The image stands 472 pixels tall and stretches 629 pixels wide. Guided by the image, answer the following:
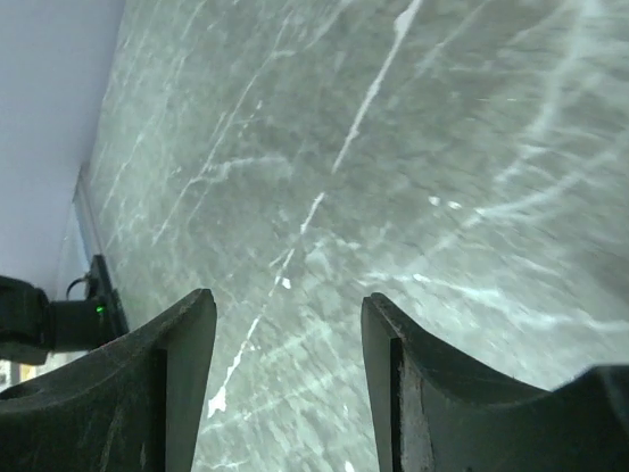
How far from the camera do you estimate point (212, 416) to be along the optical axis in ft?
1.246

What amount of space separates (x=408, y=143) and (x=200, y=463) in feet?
1.013

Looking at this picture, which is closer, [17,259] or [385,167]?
[385,167]

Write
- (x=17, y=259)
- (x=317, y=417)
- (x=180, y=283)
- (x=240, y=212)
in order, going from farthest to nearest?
(x=17, y=259), (x=180, y=283), (x=240, y=212), (x=317, y=417)

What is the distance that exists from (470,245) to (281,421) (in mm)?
173

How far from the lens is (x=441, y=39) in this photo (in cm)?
22.1

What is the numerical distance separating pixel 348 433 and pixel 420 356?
18.6cm

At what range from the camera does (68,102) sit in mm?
699

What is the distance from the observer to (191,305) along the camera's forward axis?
123 mm

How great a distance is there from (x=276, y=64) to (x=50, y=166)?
22.23 inches

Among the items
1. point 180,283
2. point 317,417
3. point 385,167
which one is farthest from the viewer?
point 180,283

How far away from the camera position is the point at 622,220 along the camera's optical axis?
6.29 inches

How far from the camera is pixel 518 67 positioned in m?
0.192

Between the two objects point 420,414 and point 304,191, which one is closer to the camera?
point 420,414

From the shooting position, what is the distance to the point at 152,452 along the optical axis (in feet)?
0.286

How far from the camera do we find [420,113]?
0.751 feet

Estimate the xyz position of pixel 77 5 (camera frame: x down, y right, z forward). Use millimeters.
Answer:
(-296, -304, 626)

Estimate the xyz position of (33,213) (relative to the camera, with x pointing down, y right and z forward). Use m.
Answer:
(-0.036, -0.452, 0.782)

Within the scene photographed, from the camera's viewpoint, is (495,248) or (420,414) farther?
(495,248)

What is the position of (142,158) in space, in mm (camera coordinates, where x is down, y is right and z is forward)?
(-85, -190, 541)

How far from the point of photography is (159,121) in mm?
507

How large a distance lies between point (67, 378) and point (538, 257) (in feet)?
0.524

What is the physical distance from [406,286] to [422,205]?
0.125 feet
